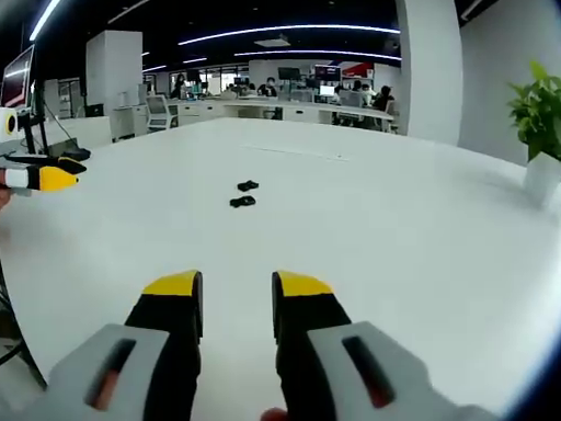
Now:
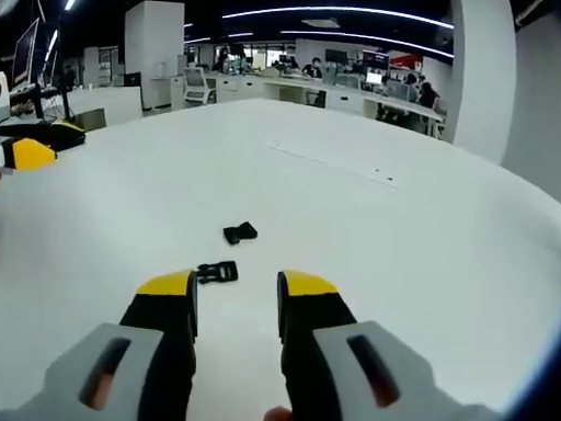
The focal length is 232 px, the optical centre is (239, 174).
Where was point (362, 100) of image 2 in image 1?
[317, 111]
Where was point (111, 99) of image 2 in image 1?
[80, 129]
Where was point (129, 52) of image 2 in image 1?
[90, 83]
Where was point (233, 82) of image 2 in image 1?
[194, 107]
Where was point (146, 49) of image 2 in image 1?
[107, 80]
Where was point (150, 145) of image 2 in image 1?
[154, 153]
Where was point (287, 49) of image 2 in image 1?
[241, 71]
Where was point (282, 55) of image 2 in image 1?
[236, 77]
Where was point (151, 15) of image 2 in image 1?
[112, 45]
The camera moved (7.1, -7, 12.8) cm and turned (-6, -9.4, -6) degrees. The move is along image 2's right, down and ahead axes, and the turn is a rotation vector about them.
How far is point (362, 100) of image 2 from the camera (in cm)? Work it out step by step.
In image 1: (317, 111)
Lens distortion: too large to triangulate
Estimated depth: about 186.9 cm
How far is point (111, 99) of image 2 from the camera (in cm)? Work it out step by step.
In image 1: (80, 129)
Lens distortion: too large to triangulate
Estimated depth: about 179.7 cm
